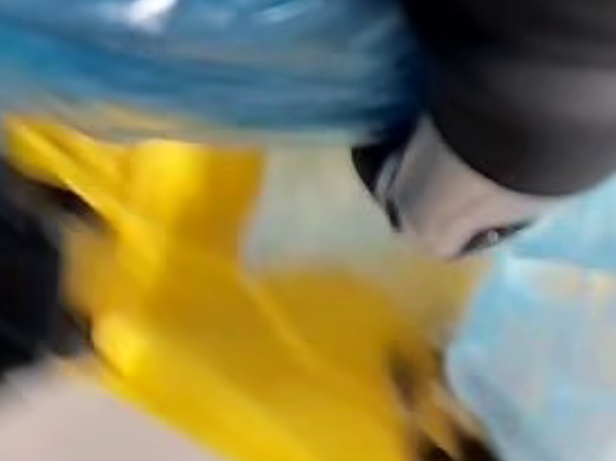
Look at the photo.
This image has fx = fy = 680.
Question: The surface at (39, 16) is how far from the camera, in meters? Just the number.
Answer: 0.093

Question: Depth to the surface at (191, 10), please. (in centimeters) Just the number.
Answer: 8.6

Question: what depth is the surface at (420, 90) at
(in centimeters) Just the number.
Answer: 10.0

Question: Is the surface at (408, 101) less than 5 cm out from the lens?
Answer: no

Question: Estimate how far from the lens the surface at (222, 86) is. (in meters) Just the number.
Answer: 0.100

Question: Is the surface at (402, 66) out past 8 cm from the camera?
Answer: yes

